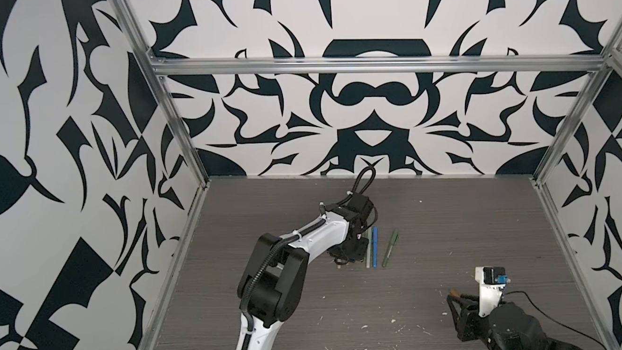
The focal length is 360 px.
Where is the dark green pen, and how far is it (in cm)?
(393, 241), 106.7 cm
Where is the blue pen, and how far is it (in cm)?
(374, 232), 109.0 cm
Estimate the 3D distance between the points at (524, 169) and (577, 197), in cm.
23.1
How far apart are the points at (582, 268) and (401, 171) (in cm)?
64.2
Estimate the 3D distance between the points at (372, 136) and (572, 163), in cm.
64.1
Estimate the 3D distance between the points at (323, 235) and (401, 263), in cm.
40.9
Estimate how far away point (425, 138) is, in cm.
118.2
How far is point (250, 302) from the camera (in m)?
0.59
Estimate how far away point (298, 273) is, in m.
0.58
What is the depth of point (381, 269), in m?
1.02
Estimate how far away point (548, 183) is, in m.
1.29
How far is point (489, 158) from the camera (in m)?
1.24
